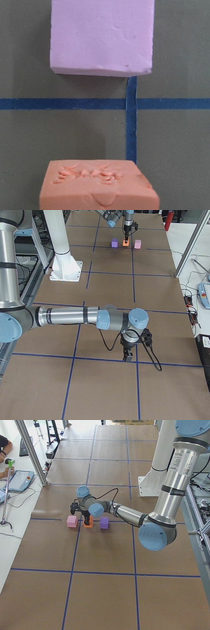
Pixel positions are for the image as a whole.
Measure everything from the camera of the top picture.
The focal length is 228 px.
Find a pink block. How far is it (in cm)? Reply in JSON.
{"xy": [101, 23], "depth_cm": 13.6}
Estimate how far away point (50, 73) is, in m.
0.19
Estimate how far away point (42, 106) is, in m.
0.19
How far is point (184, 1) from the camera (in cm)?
19.8
